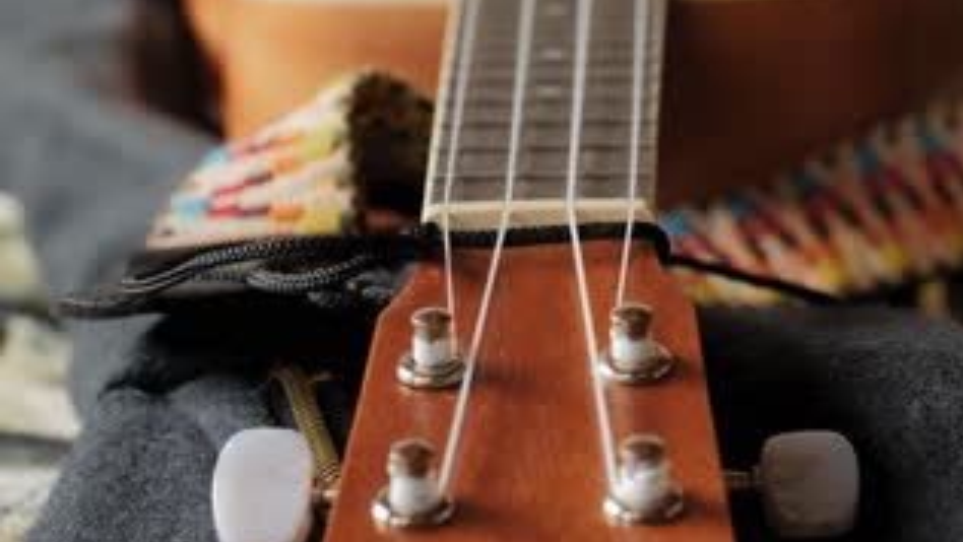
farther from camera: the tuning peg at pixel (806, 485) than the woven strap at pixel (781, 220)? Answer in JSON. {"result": false}
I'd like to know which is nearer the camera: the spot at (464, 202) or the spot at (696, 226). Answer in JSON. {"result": "spot at (464, 202)"}
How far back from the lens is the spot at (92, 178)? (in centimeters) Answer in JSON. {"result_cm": 56.1}
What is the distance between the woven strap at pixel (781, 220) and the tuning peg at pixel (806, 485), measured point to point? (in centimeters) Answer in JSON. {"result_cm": 11.8}
